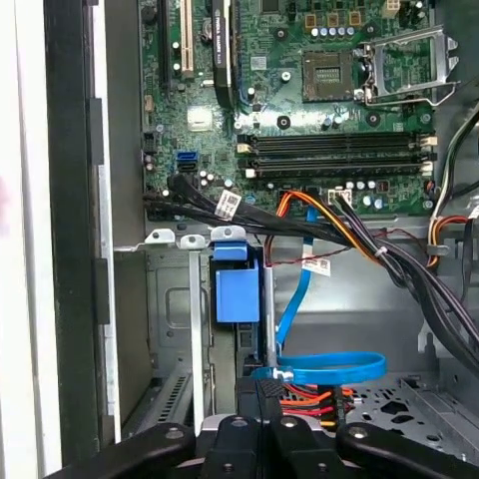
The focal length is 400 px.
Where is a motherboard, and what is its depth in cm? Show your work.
Pixel: (256, 109)
Edge pixels: (143, 107), (432, 107)
Span in the image = 432 − 143 = 289 px
Actual span ≈ 24.2 cm
Depth = focal length × actual span ÷ span in the image = 400 × 24.2 ÷ 289 = 33.5 cm
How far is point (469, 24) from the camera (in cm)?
28.4
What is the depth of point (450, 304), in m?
0.250
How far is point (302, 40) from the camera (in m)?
0.332
